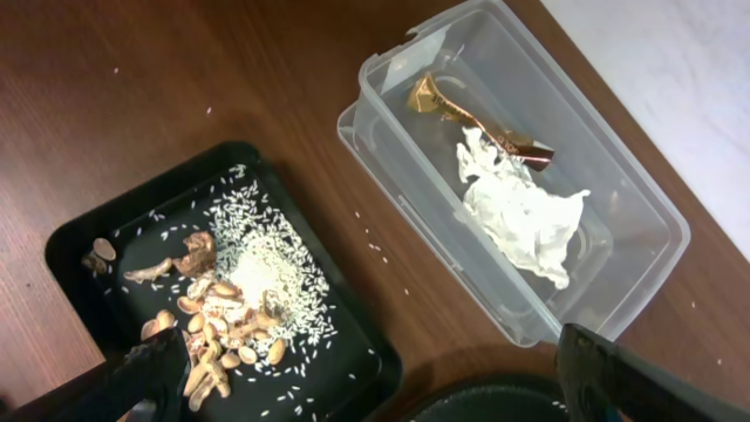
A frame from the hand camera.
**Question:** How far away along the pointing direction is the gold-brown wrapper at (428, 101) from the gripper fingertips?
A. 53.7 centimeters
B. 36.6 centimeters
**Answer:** B.

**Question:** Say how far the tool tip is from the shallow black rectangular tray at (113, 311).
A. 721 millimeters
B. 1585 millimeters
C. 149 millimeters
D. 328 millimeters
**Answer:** D.

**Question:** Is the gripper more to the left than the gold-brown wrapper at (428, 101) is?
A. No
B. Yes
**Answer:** B.

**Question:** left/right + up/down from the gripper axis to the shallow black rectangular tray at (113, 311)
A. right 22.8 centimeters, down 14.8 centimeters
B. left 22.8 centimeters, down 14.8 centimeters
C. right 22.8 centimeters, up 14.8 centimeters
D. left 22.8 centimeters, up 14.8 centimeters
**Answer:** B.

